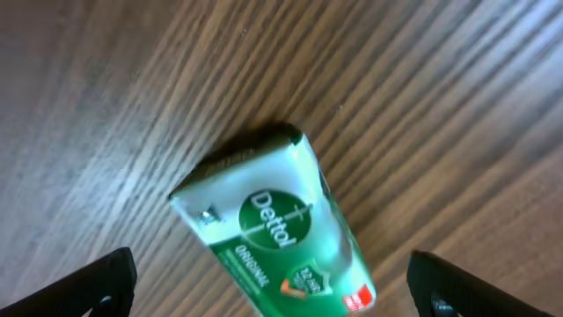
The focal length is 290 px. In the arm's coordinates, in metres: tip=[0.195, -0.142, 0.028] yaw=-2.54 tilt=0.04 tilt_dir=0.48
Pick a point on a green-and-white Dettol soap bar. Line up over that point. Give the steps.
Green-and-white Dettol soap bar: pixel (252, 201)
Going straight down, the gripper lands at: (280, 232)
Error right in the picture ≈ -0.010 m
Error up in the picture ≈ 0.013 m
Picture right, in the arm's axes = (cos(yaw), sin(yaw)) = (cos(-2.54), sin(-2.54)) = (-0.824, -0.566)
Picture up, in the arm's axes = (-sin(yaw), cos(yaw)) = (0.566, -0.824)
Move = error right · picture right + error up · picture up = -0.010 · (-0.824, -0.566) + 0.013 · (0.566, -0.824) = (0.016, -0.005) m
New position = tip + move = (0.195, -0.142) + (0.016, -0.005) = (0.211, -0.147) m
Length of the move = √(0.016² + (-0.005)²) = 0.017 m
Lined up already (within 0.02 m)? 0.017 < 0.02, so yes
